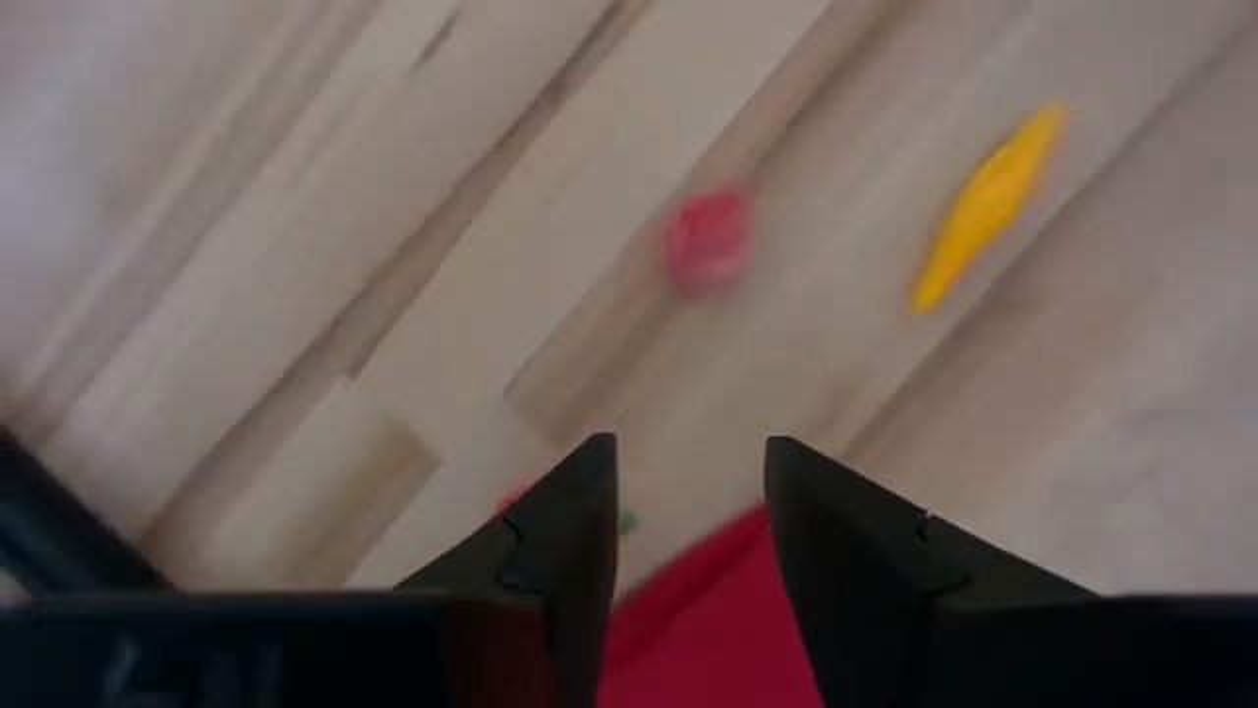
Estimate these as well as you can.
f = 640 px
Measured across, the pink-red toy ball comes to 1.0 inches.
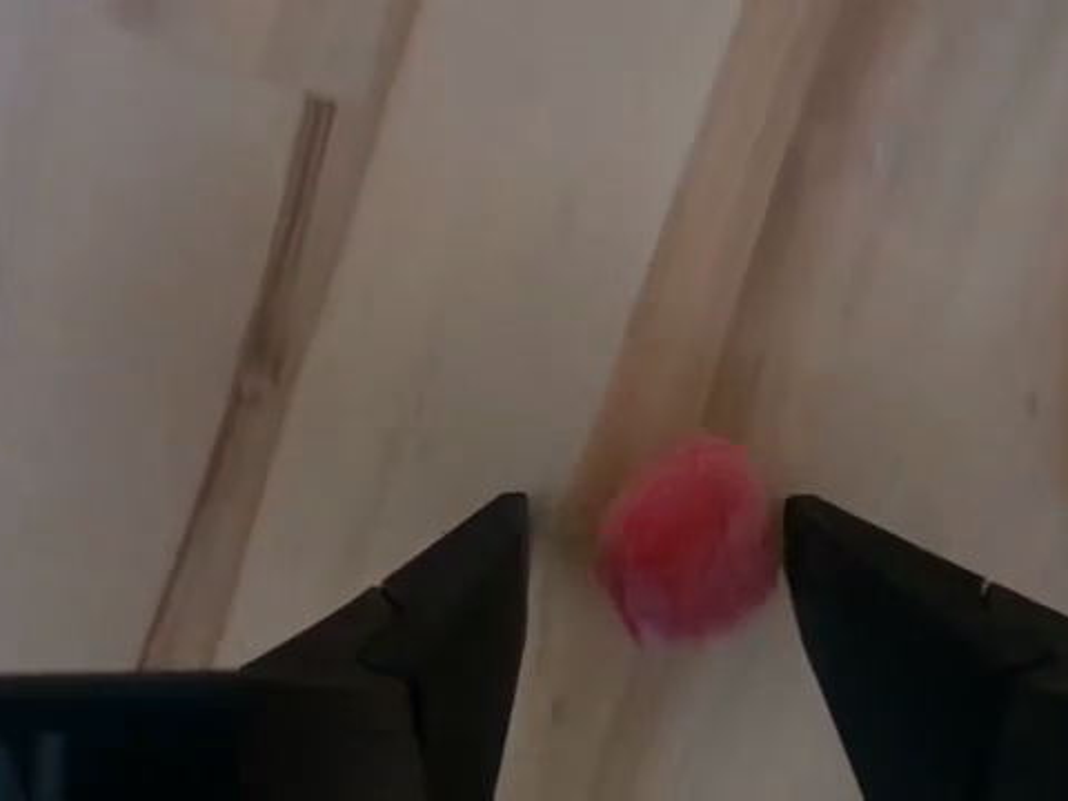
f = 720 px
Measured across, the small pink-red round toy fruit comes to 1.1 inches.
